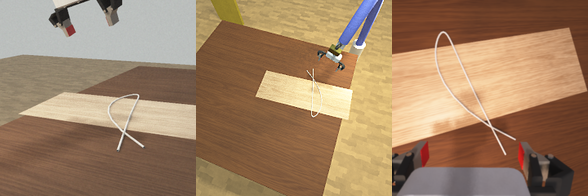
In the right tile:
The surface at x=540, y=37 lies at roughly 40.7 centimetres from the camera.
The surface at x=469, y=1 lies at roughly 36.3 centimetres from the camera.
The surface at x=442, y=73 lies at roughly 32.8 centimetres from the camera.
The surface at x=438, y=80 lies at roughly 32.4 centimetres from the camera.
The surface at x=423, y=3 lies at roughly 33.2 centimetres from the camera.
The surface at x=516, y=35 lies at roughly 38.8 centimetres from the camera.
